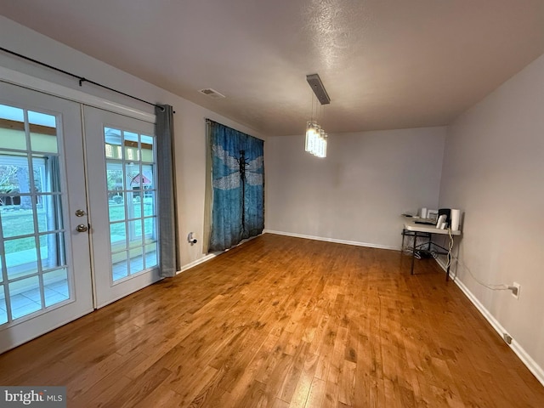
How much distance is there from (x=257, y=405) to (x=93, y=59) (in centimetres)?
315

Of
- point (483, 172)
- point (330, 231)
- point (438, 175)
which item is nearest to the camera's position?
point (483, 172)

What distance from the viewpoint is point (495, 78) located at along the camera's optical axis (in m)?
2.23

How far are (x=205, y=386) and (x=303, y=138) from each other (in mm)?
4801

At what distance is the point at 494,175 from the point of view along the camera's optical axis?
2375mm

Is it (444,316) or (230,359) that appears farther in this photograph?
(444,316)

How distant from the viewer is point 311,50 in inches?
72.8

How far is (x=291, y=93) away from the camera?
275 centimetres

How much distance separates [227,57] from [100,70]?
1.29 m

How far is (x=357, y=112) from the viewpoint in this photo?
11.3 ft

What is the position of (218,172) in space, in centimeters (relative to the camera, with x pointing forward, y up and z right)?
(383, 53, -93)

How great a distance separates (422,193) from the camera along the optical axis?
4324 millimetres

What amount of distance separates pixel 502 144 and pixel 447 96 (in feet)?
2.82

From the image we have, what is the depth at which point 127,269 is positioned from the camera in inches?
103

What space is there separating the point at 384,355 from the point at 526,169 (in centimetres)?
197

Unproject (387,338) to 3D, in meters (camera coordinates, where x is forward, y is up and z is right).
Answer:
(1.98, -1.19, 1.02)

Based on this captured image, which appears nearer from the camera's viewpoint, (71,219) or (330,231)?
(71,219)

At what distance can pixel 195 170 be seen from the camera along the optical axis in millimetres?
3451

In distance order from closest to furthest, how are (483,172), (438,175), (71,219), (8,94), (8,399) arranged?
(8,399) < (8,94) < (71,219) < (483,172) < (438,175)

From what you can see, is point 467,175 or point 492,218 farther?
point 467,175

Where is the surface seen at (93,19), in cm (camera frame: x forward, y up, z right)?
(159, 131, -127)

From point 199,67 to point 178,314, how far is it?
8.16ft

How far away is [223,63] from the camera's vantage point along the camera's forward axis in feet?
6.92
